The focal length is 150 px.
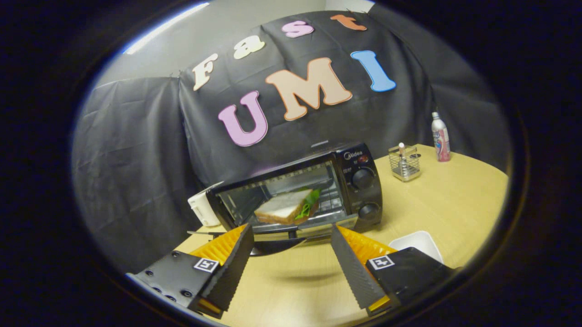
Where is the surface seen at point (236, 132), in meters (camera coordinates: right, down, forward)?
(-0.313, -0.203, 0.801)

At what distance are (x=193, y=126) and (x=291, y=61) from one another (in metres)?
0.77

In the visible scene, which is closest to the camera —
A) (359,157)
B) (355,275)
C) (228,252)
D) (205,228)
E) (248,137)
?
(355,275)

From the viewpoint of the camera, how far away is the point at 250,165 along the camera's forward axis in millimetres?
833

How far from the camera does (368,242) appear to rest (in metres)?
0.09

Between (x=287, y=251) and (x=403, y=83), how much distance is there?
95.5cm

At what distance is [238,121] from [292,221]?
2.368 feet

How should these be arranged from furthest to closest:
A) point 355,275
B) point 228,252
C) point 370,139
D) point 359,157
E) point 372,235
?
point 370,139 > point 372,235 > point 359,157 > point 228,252 > point 355,275

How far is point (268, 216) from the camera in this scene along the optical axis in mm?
280

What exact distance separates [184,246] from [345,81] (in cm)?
111.8

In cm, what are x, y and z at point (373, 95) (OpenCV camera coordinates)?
(39.4, -38.5, 56.9)

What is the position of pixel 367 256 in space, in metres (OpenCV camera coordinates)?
(0.051, 0.071, 0.071)

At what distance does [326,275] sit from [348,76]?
83.4 cm

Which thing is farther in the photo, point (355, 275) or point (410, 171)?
point (410, 171)

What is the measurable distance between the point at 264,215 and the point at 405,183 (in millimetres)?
404

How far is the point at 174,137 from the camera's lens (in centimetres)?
77.2

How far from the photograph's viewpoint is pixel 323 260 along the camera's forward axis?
0.22 metres

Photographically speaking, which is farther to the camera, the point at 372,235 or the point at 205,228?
the point at 205,228

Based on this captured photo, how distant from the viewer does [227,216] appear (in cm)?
29.2

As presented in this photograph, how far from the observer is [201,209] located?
0.50 meters

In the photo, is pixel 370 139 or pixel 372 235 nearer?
pixel 372 235

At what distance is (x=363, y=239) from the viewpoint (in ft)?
0.31

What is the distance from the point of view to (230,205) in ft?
1.02
